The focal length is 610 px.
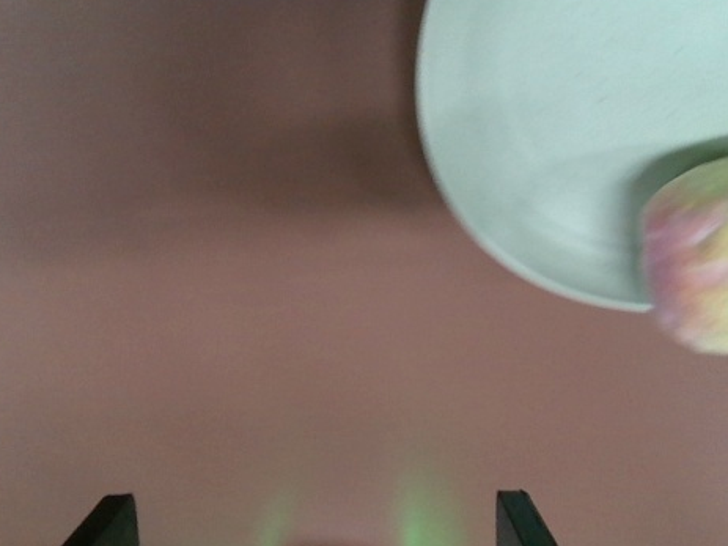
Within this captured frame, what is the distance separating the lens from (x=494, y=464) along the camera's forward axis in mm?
430

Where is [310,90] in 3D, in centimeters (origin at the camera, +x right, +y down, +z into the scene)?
(-2.2, -7.5, 25.1)

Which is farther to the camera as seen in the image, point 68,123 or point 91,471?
point 91,471

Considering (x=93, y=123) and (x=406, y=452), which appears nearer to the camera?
(x=93, y=123)

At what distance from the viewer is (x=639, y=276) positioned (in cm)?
28.4

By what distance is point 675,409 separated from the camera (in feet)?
1.21

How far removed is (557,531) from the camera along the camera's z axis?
0.49 metres

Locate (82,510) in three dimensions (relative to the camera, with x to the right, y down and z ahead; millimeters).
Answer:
(-262, 221, 556)

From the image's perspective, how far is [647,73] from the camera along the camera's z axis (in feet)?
0.75

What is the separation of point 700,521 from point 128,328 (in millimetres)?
436

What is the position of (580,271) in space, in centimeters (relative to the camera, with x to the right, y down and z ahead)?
(10.1, -0.1, 28.4)

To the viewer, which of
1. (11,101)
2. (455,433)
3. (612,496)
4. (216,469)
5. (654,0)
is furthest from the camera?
(216,469)

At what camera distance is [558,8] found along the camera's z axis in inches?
8.48

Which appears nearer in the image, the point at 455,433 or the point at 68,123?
the point at 68,123

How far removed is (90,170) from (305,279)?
0.12 m

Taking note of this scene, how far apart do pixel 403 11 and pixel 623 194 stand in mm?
123

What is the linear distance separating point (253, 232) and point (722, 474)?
35.4 cm

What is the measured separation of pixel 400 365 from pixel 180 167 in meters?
0.17

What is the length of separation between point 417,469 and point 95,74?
13.19 inches

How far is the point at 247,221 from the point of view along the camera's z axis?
0.989ft

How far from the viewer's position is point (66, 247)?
32.5 cm

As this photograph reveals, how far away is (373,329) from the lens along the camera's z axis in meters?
0.35

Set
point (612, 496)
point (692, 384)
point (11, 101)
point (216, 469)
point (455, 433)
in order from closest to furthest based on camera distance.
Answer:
point (11, 101) < point (692, 384) < point (455, 433) < point (612, 496) < point (216, 469)
